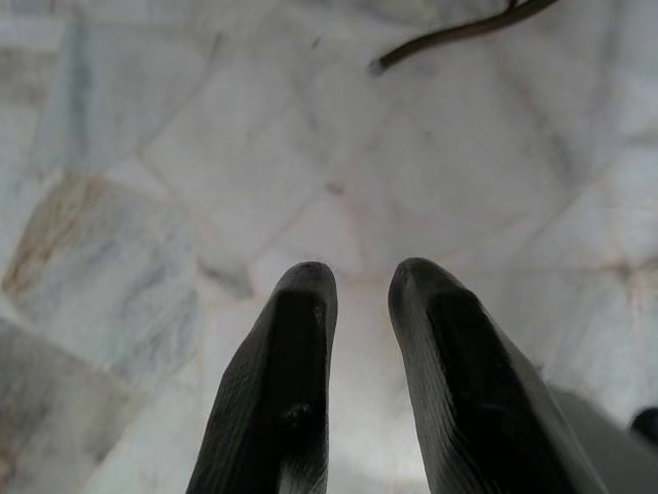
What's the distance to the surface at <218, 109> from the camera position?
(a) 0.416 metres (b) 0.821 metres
b
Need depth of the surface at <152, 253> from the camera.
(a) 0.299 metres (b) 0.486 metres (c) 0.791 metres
c
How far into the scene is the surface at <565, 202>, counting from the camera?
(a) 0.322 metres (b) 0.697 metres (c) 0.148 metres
b
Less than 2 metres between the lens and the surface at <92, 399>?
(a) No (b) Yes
b
